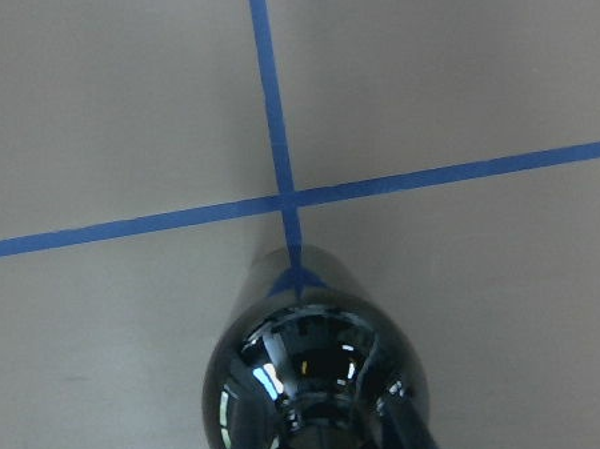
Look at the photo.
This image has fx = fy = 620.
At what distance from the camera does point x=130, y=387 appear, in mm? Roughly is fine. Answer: 373 mm.
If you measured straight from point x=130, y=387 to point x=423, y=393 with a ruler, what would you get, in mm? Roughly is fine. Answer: 234 mm.
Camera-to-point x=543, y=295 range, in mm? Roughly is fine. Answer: 384 mm.
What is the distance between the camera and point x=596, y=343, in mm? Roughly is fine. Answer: 387 mm.
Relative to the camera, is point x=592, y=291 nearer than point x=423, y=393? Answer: Nope.
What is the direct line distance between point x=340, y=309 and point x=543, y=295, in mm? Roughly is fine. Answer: 236 mm.
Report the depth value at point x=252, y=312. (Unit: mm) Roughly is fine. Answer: 201 mm.
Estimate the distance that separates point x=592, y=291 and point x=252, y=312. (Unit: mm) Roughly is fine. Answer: 268 mm.
